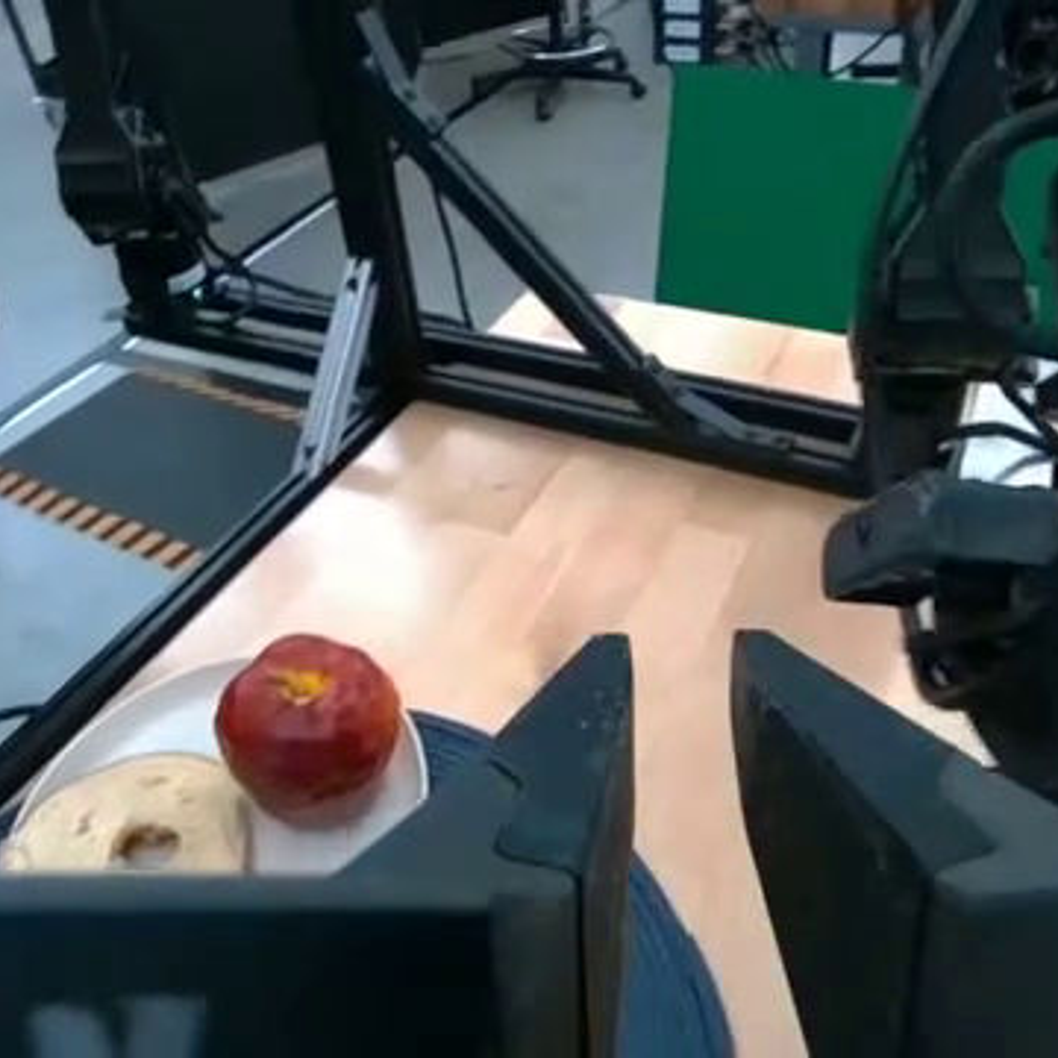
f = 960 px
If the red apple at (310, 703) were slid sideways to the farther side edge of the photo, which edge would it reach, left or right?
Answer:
right
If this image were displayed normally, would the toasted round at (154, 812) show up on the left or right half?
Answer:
left
